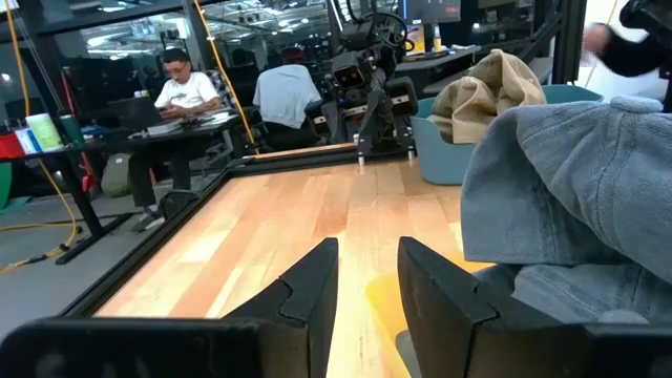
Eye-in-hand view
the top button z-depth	12.9cm
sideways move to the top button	right 10.3cm
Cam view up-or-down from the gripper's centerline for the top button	up
